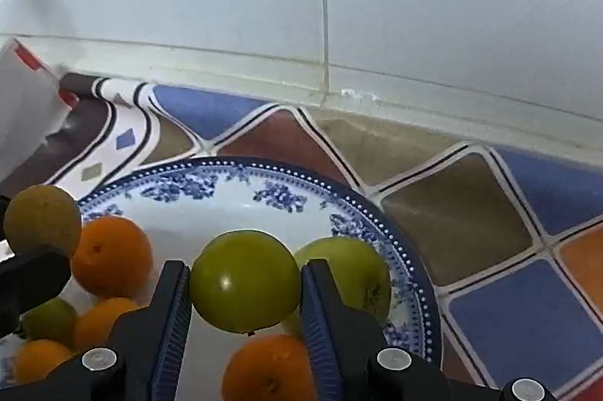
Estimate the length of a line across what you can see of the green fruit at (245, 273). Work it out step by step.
True size: about 2.8 cm
Edge pixels: (245, 230), (245, 332)
Size in the image = 332 - 230 = 102 px
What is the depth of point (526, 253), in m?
0.210
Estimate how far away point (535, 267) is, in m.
0.202
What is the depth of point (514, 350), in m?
0.171
